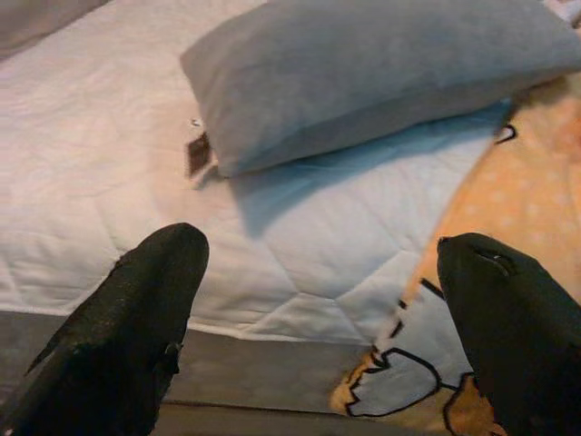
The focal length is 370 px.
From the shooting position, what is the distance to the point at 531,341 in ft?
0.213

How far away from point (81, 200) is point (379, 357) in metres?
0.374

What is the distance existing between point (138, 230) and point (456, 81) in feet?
1.180

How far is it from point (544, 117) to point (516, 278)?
42.7 cm

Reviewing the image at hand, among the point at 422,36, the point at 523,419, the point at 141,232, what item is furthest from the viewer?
the point at 141,232

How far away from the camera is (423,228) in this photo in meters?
0.367

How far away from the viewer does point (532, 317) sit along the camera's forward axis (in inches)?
2.57

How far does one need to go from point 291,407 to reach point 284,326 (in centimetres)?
21.5

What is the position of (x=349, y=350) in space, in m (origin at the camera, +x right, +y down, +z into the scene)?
(0.057, 0.136, 0.395)

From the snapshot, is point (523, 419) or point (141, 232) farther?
point (141, 232)

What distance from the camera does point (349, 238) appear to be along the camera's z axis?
0.367 metres

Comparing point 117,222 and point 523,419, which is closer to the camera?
point 523,419

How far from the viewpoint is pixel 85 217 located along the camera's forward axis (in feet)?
1.348

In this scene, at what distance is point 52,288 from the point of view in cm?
39.2

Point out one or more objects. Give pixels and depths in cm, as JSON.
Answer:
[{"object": "pillow", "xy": [381, 73], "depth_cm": 33.9}]

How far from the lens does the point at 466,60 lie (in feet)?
1.169

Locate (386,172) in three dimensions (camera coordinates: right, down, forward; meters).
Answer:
(0.099, -0.055, 0.403)

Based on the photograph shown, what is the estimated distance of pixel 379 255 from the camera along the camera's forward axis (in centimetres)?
36.2
